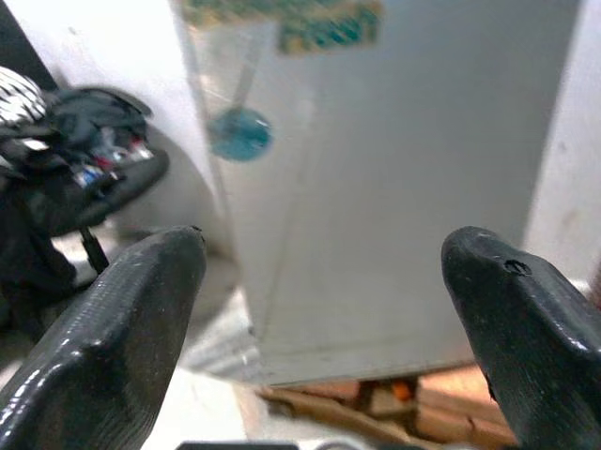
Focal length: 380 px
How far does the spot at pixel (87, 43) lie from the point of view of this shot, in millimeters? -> 1138 mm.
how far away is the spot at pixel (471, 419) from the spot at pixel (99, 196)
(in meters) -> 0.969 m.
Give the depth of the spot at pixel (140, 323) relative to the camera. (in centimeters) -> 6.4 cm.
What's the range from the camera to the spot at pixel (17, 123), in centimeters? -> 91.2 cm.
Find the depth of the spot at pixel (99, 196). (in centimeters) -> 94.1 cm.
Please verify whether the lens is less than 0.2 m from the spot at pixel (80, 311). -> Yes.
